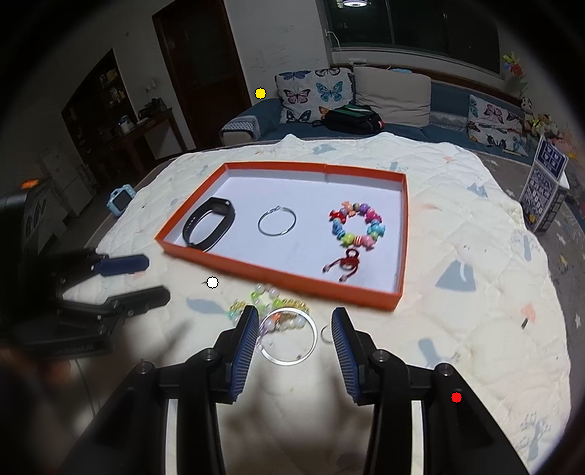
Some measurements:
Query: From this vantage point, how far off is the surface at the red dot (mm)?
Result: 50 mm.
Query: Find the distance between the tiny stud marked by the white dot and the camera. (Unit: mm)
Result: 239 mm.
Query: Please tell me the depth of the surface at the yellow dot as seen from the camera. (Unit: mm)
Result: 1705 mm.
